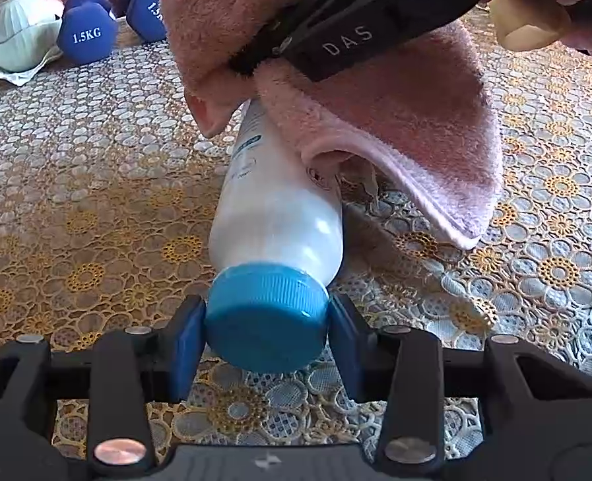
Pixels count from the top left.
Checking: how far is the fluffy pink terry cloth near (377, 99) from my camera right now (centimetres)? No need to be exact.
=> It's 19 centimetres away.
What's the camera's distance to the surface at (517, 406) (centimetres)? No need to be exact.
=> The surface at (517, 406) sits about 7 centimetres away.
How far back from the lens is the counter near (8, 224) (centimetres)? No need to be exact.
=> I'd say 26 centimetres.
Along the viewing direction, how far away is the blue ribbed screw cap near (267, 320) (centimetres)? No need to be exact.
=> It's 13 centimetres away.
